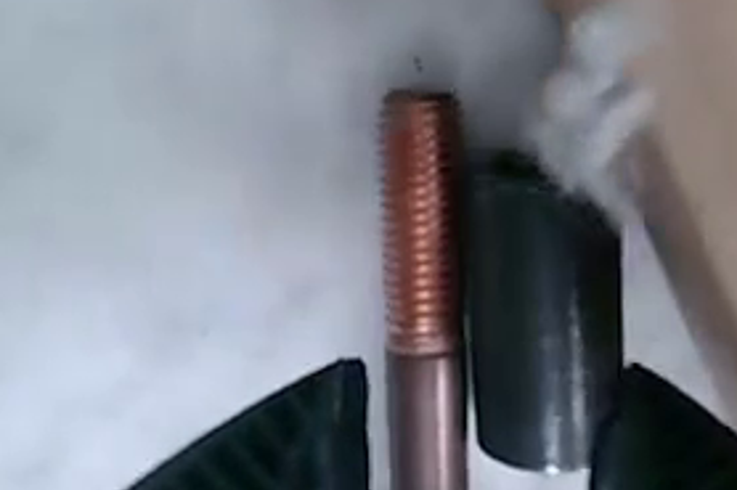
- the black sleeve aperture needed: 0.02 metres
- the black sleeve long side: 0.03 metres
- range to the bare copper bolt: 0.13 metres
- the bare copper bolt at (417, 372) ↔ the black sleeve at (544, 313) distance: 0.02 metres
